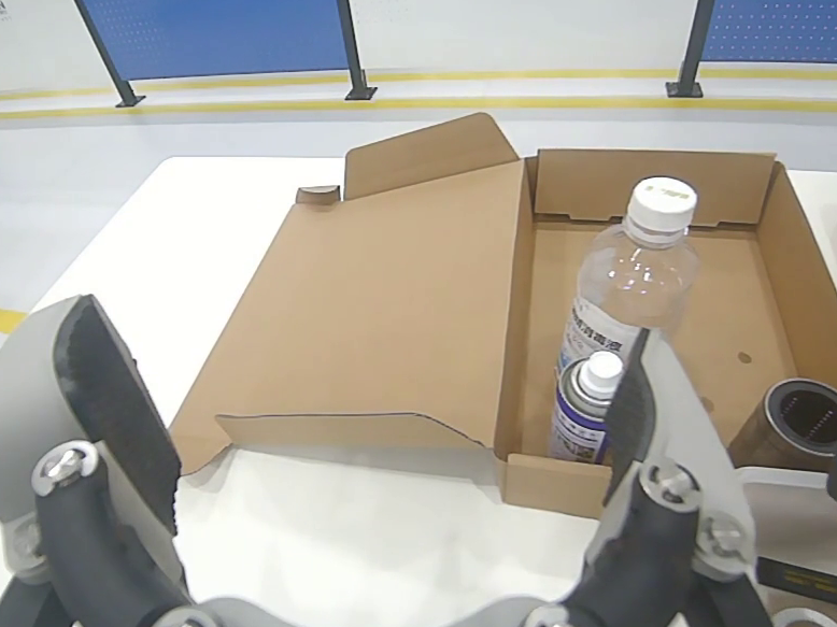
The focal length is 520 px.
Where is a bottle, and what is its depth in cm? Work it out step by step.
Pixel: (637, 273)
Edge pixels: (583, 263), (685, 300)
Span in the image = √((685 − 583)² + (300 − 263)²) = 109 px
True span ≈ 5.6 cm
Depth = focal length × true span / span in the image = 520 × 5.6 / 109 = 26.7 cm
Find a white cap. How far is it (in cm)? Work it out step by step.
Pixel: (662, 207)
Edge pixels: (632, 197), (692, 217)
Span in the image = √((692 − 632)² + (217 − 197)²) = 63 px
True span ≈ 3.0 cm
Depth = focal length × true span / span in the image = 520 × 3.0 / 63 = 24.8 cm
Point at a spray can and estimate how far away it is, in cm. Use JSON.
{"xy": [584, 387], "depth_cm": 27.8}
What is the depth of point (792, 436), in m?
0.274
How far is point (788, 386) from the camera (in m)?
0.294
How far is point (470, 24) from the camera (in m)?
2.243
